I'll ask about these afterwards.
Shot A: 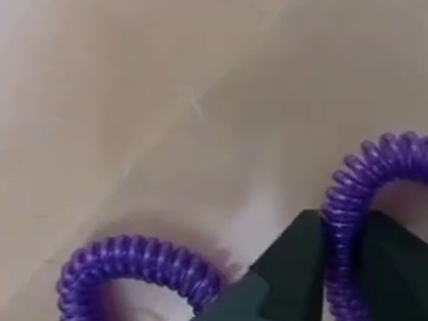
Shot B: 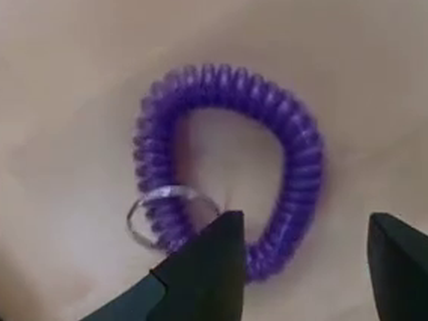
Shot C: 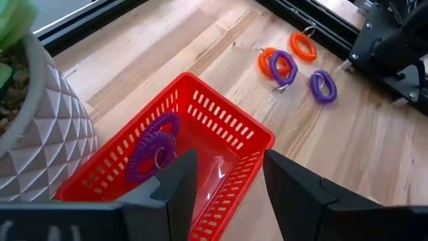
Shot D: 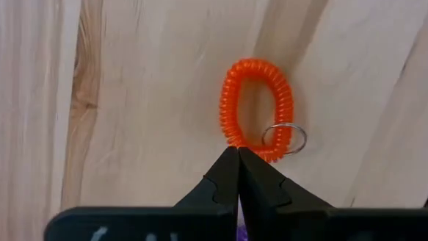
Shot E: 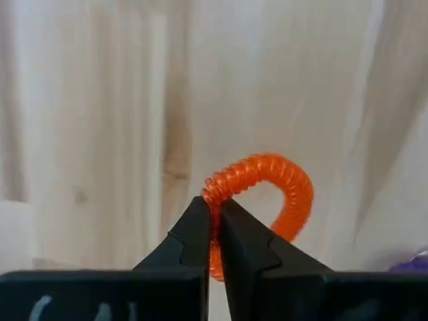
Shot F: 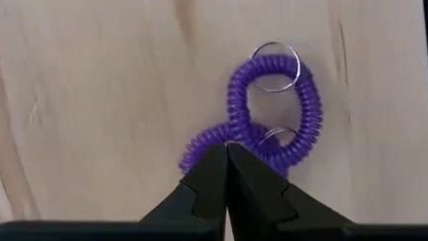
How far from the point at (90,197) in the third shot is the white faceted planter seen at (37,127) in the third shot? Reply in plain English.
That's roughly 10.3 cm.
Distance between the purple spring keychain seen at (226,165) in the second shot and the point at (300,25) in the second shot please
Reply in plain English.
It comes to 4.2 cm.
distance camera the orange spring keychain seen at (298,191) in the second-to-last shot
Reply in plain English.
It's 11.4 cm away.
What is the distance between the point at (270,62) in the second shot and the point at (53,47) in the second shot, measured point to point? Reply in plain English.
It comes to 5.8 cm.
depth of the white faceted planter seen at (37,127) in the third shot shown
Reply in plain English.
That's 10.8 cm.
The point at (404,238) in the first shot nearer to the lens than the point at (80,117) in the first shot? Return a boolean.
True
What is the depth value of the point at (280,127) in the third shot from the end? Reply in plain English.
It's 13.3 cm away.
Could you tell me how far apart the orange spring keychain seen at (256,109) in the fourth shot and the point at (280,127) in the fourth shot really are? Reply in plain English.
I'd say 1.7 cm.
